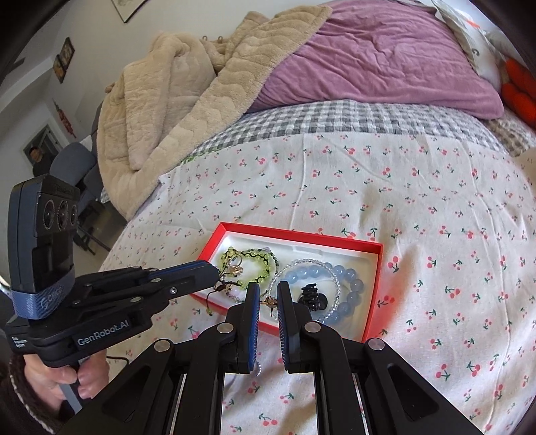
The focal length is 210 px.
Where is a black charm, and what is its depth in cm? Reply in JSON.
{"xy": [315, 301], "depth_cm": 15.9}
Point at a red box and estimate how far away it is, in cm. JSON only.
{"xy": [310, 245], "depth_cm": 19.7}
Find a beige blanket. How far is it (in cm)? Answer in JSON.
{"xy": [155, 116], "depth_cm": 54.8}
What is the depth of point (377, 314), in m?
0.167
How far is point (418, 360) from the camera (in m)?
0.119
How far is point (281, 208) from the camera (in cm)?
28.6
